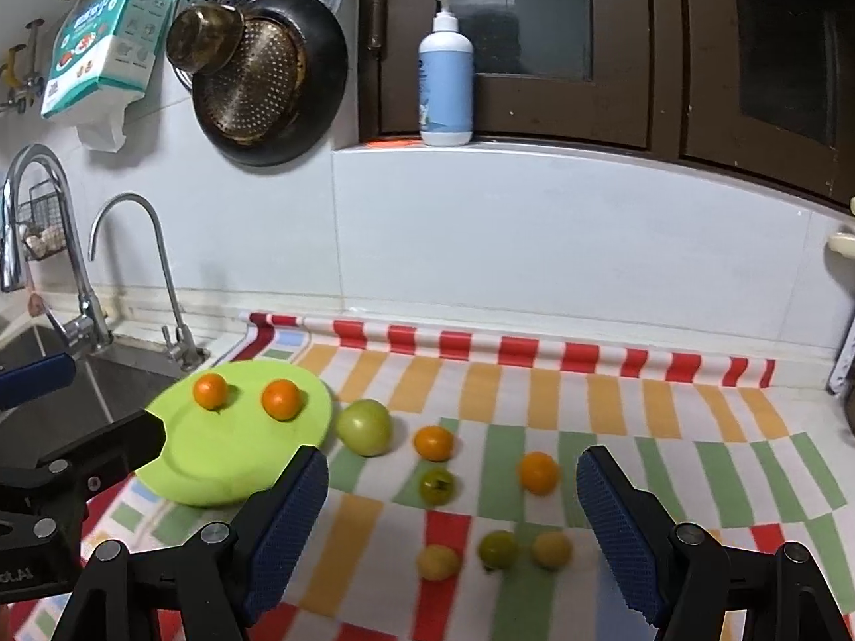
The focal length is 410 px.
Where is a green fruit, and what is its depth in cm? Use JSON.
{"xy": [363, 425], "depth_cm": 33.2}
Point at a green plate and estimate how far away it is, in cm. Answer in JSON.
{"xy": [223, 455], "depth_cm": 32.9}
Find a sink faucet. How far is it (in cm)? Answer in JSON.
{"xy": [182, 347], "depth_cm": 47.4}
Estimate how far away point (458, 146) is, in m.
0.421
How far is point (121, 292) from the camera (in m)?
0.595
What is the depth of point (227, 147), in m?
0.411
